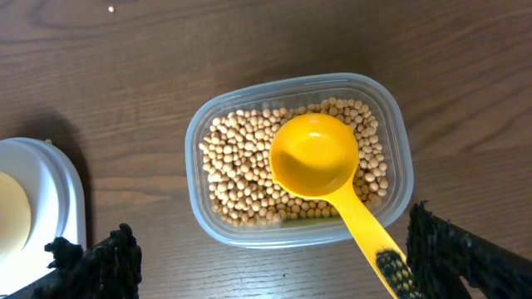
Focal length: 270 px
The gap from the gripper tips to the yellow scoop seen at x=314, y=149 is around 0.130 meters.
